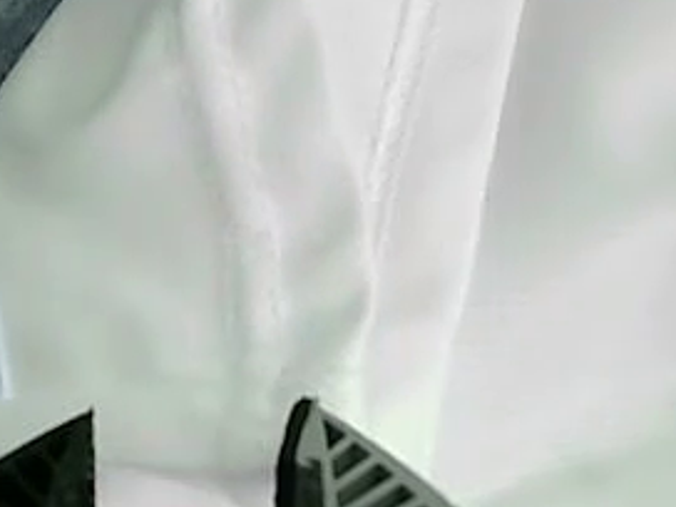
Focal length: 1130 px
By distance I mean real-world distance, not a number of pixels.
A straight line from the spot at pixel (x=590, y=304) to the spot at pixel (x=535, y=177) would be 0.020 m long.
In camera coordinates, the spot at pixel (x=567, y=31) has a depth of 0.177 m.
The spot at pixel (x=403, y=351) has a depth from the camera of 0.158 m.
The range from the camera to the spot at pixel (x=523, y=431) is 0.168 m.
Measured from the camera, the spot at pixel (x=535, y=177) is 0.174 m away.
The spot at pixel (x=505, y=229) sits 0.171 m from the camera.
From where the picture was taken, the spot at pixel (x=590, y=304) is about 0.173 m away.
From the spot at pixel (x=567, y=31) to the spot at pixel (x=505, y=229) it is 0.031 m.
